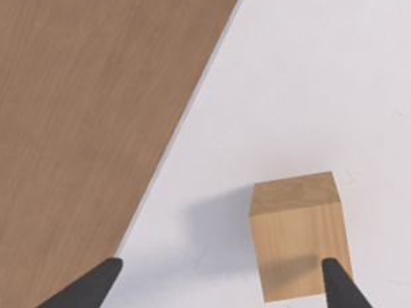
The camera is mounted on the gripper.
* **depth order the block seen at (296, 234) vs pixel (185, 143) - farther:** pixel (185, 143)
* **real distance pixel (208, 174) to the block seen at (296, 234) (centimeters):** 4.8
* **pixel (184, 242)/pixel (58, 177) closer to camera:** pixel (184, 242)
